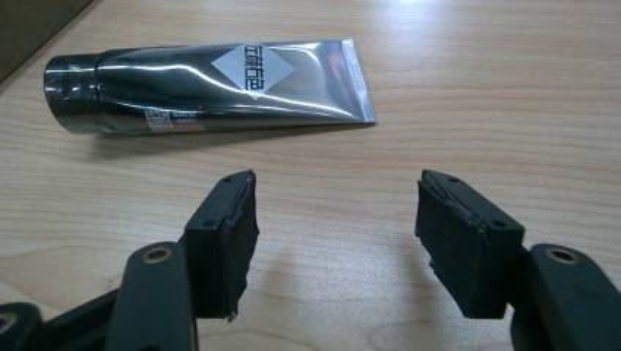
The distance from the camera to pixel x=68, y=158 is 162 mm.
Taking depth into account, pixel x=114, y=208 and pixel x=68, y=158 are 48 mm apart.
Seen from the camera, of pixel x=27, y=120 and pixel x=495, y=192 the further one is pixel x=27, y=120.
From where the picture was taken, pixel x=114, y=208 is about 142 mm away.
